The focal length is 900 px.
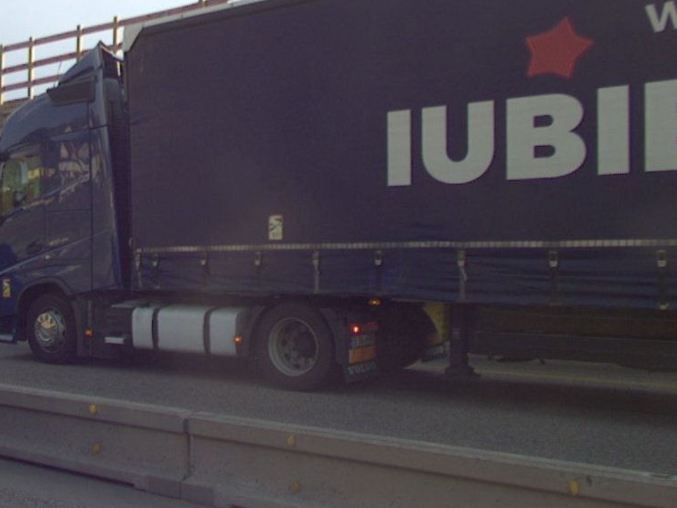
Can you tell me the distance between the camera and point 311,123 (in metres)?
9.27

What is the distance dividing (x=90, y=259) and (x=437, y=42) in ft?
15.7

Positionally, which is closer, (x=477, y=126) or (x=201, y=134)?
(x=477, y=126)

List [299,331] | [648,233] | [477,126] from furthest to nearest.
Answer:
[299,331] → [477,126] → [648,233]

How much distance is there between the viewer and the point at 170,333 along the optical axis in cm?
1025

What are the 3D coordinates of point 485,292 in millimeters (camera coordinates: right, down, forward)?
(1237, 327, 8508)

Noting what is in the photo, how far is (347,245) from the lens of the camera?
907 cm

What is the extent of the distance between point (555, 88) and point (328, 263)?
2.57 metres

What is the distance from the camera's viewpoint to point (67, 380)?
10.0 m

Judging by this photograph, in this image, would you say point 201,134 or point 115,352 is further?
point 115,352

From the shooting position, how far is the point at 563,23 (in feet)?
27.2

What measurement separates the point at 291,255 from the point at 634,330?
3.11m

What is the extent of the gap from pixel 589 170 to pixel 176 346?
185 inches

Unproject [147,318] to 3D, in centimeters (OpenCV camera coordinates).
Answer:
(-222, 74, 1050)

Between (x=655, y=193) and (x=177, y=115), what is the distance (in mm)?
4838

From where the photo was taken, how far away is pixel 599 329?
8.72 metres

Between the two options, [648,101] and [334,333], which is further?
[334,333]

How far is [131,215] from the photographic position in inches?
410

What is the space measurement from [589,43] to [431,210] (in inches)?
73.0

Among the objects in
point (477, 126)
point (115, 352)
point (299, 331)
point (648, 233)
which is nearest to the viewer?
point (648, 233)

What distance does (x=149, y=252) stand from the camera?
33.7 feet

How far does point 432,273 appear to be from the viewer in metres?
8.73

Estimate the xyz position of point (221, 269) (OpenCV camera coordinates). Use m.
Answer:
(-1.26, 0.16, 9.77)
